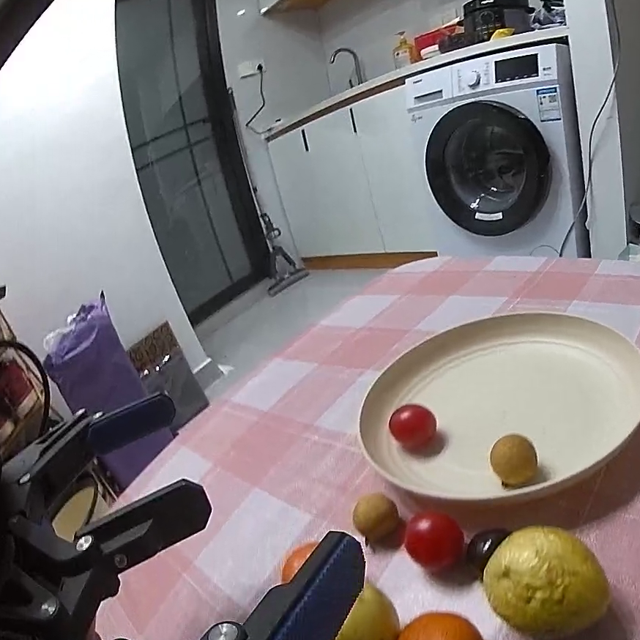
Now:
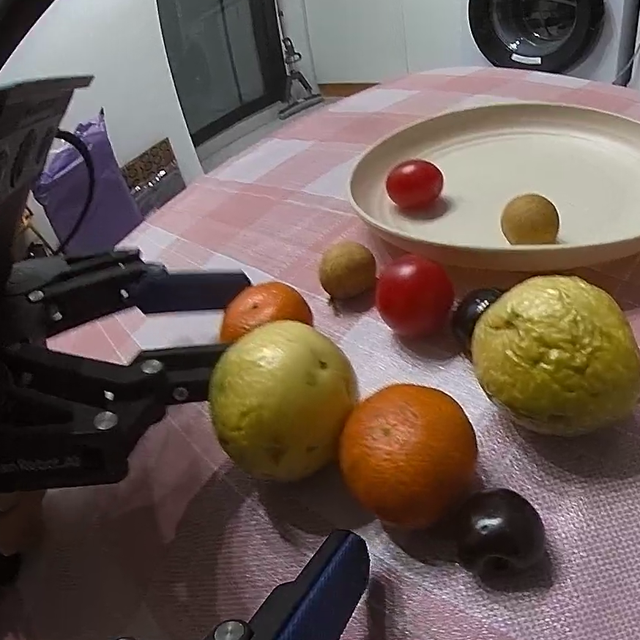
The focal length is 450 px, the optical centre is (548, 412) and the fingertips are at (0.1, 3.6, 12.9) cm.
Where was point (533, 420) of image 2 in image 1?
[534, 633]
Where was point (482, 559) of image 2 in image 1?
out of view
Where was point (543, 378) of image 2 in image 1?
[534, 611]
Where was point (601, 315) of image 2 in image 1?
[567, 559]
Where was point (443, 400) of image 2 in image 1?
[465, 624]
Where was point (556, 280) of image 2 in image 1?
[533, 535]
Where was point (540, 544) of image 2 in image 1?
out of view
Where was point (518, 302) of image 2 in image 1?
[509, 559]
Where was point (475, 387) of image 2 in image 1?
[489, 609]
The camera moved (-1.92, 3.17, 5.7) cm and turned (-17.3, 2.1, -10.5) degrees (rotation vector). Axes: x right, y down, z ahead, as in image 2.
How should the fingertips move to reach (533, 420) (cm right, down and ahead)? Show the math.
In image 1: (534, 633)
Lens distortion: too large to triangulate
Depth ≈ 12.9 cm
Right of the camera = (x - centre x) × depth / focal length = (533 - 548) × 12.9 / 450 = -0.4 cm
Down from the camera = (y - centre y) × depth / focal length = (420 - 412) × 12.9 / 450 = 0.2 cm
From the fingertips = (right, down, depth) - fingertips = (-0.4, 0.2, 12.9) - (0.1, 3.6, 12.9) = (-0.5, -3.4, 0.0) cm
Between the fingers? no
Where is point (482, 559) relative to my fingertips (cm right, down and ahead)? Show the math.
In image 1: out of view, so can't triangulate
Depth ≈ 11.2 cm
Right of the camera ≈ -1.7 cm
Down from the camera ≈ 3.8 cm
From the fingertips = (right, down, depth) - fingertips = (-1.7, 3.8, 11.2) - (0.1, 3.6, 12.9) = (-1.8, 0.2, -1.7) cm
Between the fingers? yes
